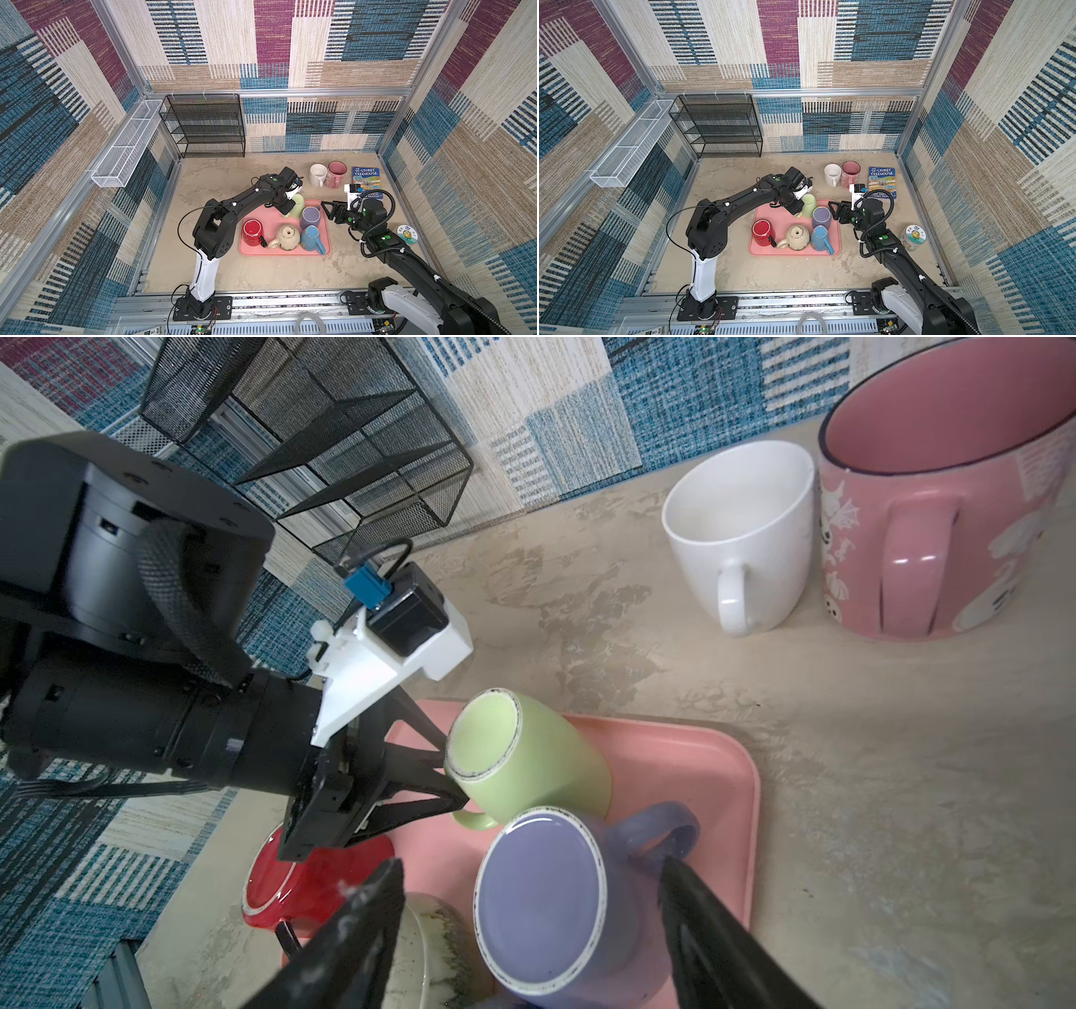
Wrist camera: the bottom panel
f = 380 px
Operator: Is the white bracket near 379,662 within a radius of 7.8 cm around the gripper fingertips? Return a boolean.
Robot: false
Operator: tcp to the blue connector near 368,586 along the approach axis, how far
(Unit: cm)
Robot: 10.8 cm in the pointing direction.
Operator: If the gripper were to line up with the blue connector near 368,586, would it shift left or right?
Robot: Left, I think.
